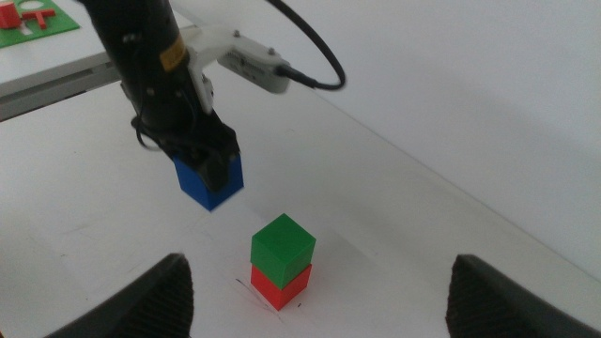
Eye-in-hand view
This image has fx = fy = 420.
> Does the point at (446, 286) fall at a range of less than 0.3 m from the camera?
no
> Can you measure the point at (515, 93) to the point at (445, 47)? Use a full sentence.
The actual distance between the point at (515, 93) and the point at (445, 47) is close to 0.114 m.
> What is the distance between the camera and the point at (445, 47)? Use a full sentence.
Measured from the camera, the point at (445, 47) is 0.606 m away.
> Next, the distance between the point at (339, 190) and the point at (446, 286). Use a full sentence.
The 3D distance between the point at (339, 190) and the point at (446, 286) comes to 0.205 m.
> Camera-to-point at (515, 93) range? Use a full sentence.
Measured from the camera, the point at (515, 93) is 0.567 m away.
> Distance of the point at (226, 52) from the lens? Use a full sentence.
In this image, the depth of the point at (226, 52) is roughly 0.360 m.
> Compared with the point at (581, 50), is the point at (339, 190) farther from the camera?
yes
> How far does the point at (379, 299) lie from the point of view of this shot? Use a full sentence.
Along the camera's viewing axis, the point at (379, 299) is 0.533 m out.
